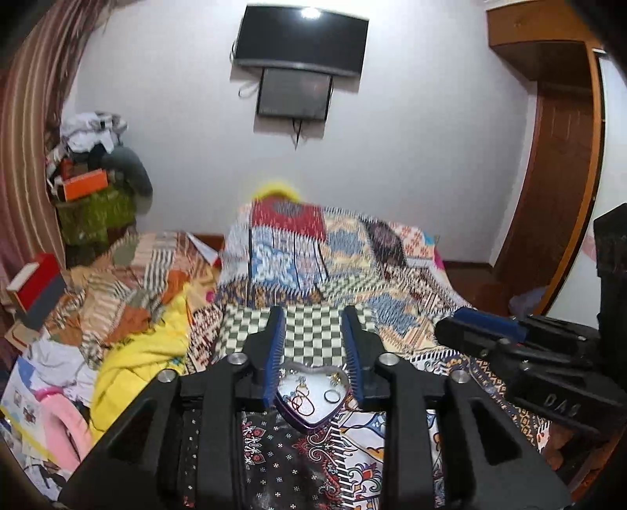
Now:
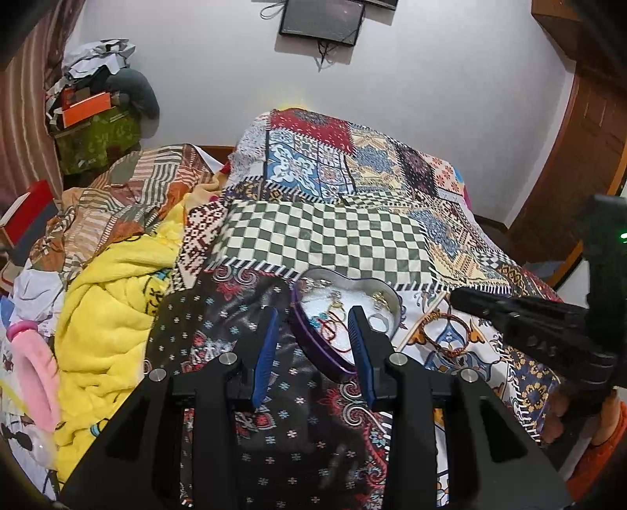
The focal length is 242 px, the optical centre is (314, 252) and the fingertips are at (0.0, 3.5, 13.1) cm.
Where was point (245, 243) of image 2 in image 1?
[238, 344]
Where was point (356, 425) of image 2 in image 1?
[317, 460]
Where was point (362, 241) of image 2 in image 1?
[324, 335]
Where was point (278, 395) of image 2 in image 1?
[266, 442]
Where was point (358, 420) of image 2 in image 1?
[319, 457]
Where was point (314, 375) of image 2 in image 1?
[289, 430]
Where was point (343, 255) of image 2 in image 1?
[309, 348]
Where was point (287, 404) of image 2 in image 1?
[272, 448]
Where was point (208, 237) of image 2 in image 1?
[210, 336]
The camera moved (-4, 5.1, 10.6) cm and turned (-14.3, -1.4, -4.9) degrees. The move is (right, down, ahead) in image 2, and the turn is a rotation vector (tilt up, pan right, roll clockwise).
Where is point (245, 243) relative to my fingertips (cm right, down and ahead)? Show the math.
Match in image 1: (238, 344)
Lens distortion: too large to triangulate
Estimated depth ~ 24.7 cm
Right of the camera ~ -7.3 cm
Down from the camera ~ -1.0 cm
From the fingertips = (right, down, depth) - fingertips = (-7.3, -1.0, 24.7) - (0.0, 3.5, 13.1) = (-7.3, -4.5, 11.6) cm
Would closing now pinch that exact spot? no
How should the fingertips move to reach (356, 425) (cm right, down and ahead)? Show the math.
Match in image 1: (317, 460)
Lens distortion: too large to triangulate
Estimated depth ~ 14.4 cm
Right of the camera ~ 3.1 cm
Down from the camera ~ 12.9 cm
From the fingertips = (right, down, depth) - fingertips = (3.1, 12.9, 14.4) - (0.0, 3.5, 13.1) = (3.1, 9.4, 1.3) cm
Would closing now pinch that exact spot? no
